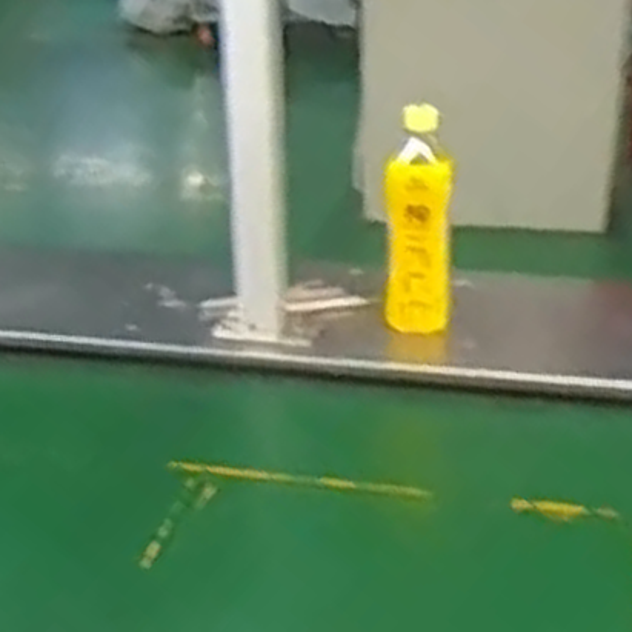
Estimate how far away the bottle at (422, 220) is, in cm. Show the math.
Edges: (418, 102), (418, 337)
Actual span: about 22.9 cm
Span in the image = 337 - 102 = 235 px
Focal length: about 1210 px
Depth = focal length * actual span / span in the image = 1210 * 22.9 / 235 = 117.9 cm
